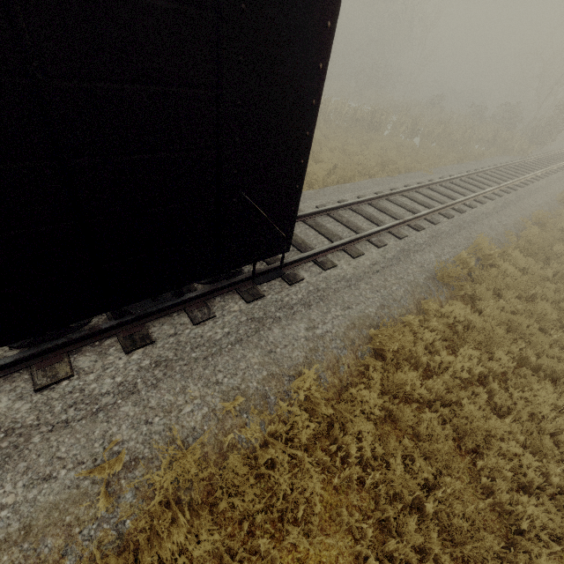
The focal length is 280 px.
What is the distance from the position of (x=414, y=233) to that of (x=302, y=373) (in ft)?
20.7

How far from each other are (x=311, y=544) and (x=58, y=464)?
9.93ft

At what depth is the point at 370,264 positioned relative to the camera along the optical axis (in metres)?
6.93

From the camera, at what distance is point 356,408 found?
4.34 meters

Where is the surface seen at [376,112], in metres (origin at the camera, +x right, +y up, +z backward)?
(7.28, 13.04, -21.67)

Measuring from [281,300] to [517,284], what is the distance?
6702 millimetres

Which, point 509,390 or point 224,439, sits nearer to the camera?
point 224,439

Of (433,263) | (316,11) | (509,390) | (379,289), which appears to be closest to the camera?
(316,11)

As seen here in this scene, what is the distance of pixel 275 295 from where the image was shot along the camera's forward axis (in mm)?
5500

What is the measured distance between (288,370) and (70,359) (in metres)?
3.10

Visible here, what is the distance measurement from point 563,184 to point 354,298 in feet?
66.0

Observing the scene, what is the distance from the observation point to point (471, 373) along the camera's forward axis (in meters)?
5.36

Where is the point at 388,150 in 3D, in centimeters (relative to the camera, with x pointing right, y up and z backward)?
(652, 809, -1731)

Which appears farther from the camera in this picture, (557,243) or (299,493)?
(557,243)

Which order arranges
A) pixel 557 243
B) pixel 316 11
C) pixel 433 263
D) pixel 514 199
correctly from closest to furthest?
1. pixel 316 11
2. pixel 433 263
3. pixel 557 243
4. pixel 514 199

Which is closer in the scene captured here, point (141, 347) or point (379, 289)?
point (141, 347)

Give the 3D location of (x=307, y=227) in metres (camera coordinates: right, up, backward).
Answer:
(0.72, 1.49, -7.77)

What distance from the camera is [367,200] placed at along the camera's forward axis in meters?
9.59

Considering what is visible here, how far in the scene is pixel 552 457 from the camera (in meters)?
4.53

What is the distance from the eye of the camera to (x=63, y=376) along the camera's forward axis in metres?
3.64

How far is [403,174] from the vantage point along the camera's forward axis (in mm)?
14281

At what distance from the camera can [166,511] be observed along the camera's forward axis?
9.75 feet
